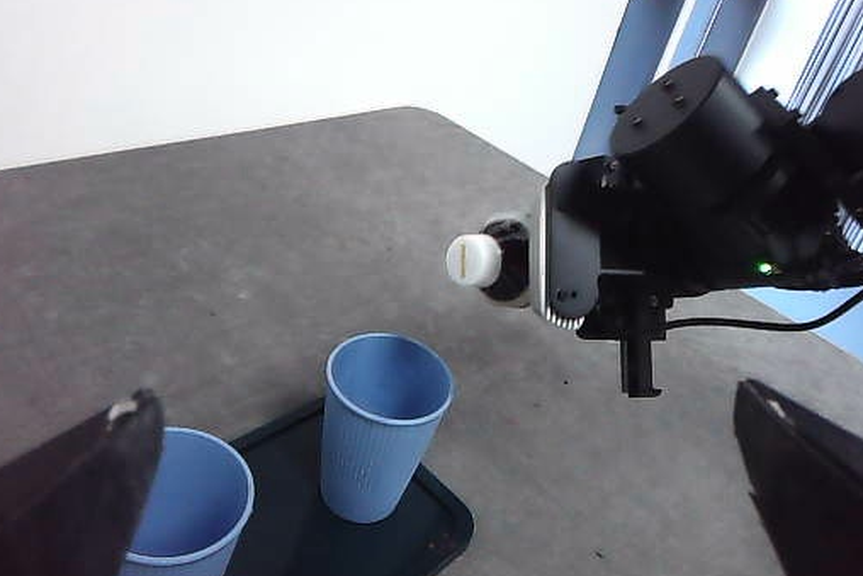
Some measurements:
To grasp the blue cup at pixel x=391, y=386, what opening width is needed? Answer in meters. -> It's about 0.073 m across.
